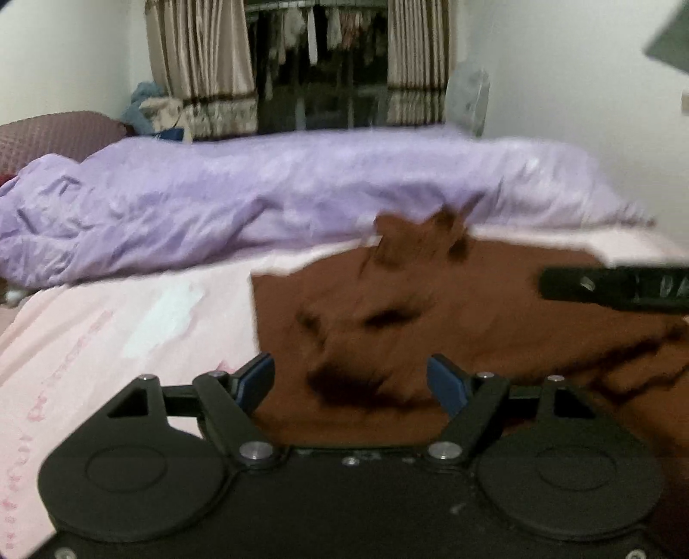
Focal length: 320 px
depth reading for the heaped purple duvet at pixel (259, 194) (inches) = 20.4
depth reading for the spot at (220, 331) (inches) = 13.1
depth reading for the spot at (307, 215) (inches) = 20.4
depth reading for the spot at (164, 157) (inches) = 46.8
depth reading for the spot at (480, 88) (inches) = 78.2
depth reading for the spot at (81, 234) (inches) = 18.9
